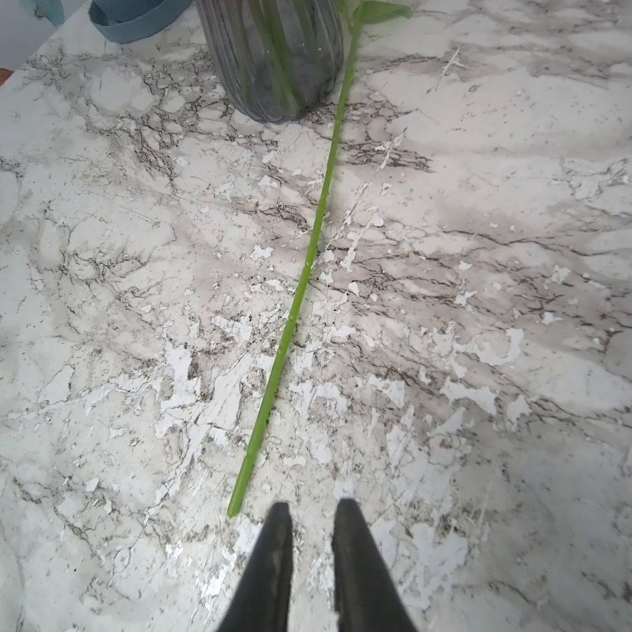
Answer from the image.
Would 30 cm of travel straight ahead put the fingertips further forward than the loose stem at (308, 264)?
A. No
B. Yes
B
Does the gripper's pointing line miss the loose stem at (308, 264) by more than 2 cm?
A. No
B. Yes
A
